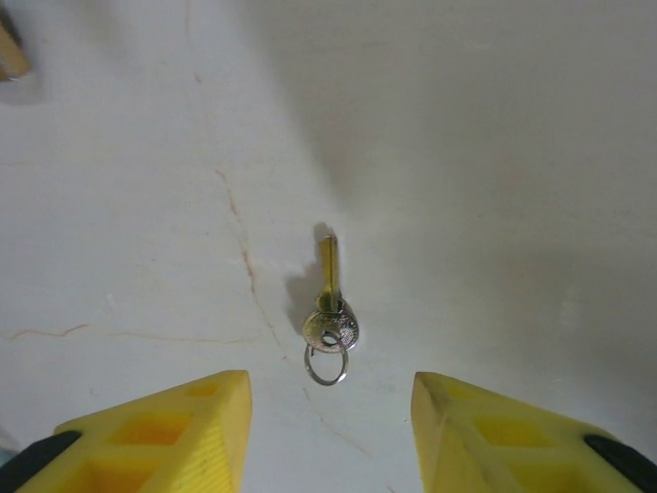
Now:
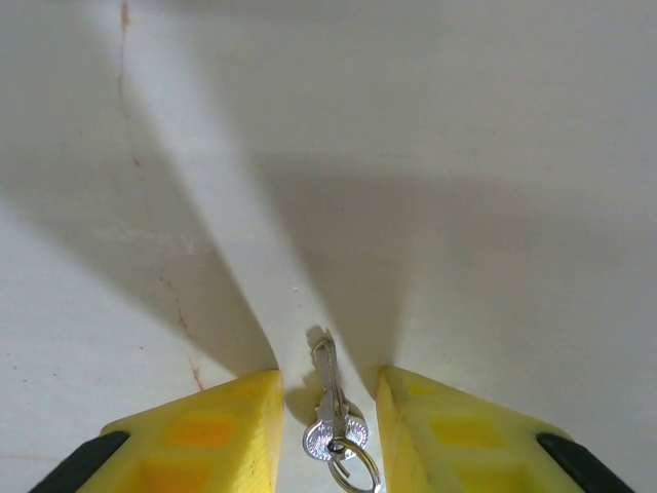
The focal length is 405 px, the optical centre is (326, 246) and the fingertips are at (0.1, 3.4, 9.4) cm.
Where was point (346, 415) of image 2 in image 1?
[341, 310]
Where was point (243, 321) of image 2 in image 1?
[273, 208]
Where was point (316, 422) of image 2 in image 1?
[315, 311]
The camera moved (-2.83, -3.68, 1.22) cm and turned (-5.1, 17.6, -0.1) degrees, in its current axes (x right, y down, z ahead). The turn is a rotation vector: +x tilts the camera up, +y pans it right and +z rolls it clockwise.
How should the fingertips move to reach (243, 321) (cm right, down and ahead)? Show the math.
Match in image 1: (273, 208)
Lens distortion: small
With the camera's turn undone = (273, 208) rotated by (5.1, -17.6, 0.1) degrees = (135, 165)
Shift in y = 165 - 321 = -156 px
Pixels from centre = 165 - 246 = -81 px
Depth = (focal length * move down - pixels from centre * move ahead) / shift = (405 * (-3.68) - (-81) * 1.22) / (-156) = (-1490.4 - (-98.82)) / (-156) = -1391.58 / (-156) = 8.9 cm
Right of the camera = (x - centre x) * depth / focal length = (243 - 326) * 8.9 / 405 = -1.8 cm
Down from the camera = (y - centre y) * depth / focal length = (321 - 246) * 8.9 / 405 = 1.6 cm
From the fingertips = (right, down, depth) - fingertips = (-1.8, 1.6, 8.9) - (0.1, 3.4, 9.4) = (-1.9, -1.8, -0.5) cm
Between the fingers? maybe
